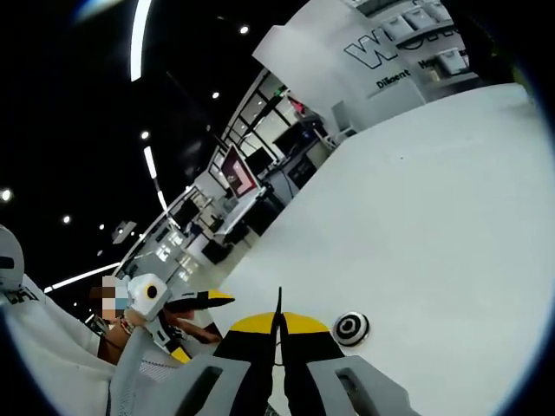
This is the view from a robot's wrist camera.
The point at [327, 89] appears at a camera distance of 6.2 feet.
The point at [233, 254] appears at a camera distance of 11.3 feet.
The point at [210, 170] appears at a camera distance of 16.3 feet.
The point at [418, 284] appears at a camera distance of 0.5 feet.
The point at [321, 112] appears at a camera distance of 7.0 feet.
